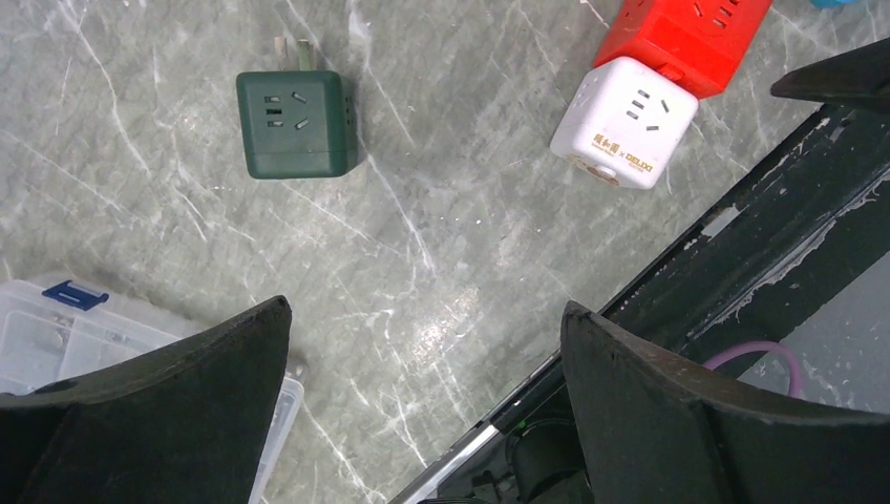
Prompt: From which side of the photo should a sideways-moving cover start so that the white socket stays visible longer than the dark green cube adapter, right or left?
Response: left

Prompt: If you cropped inward from the right edge of this photo, which would be cut off first, the dark green cube adapter or the red plug?
Response: the red plug

Prompt: If the image is covered over from the bottom upward, is the white socket hidden before the red plug?
Response: yes

Prompt: Would the white socket have to move rightward in the picture to reach its centre?
Response: no

Prompt: In pixel coordinates where y counts downward from the top row, which of the white socket or the red plug has the larger y value?
Response: the white socket

